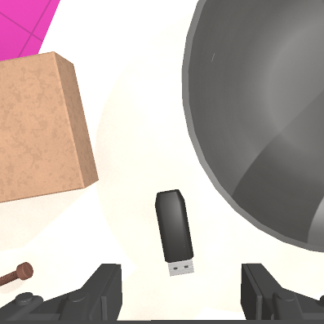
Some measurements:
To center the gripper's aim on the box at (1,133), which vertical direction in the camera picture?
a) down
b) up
b
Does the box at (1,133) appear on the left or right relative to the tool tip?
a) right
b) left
b
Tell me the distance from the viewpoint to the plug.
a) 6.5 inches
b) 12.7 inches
a
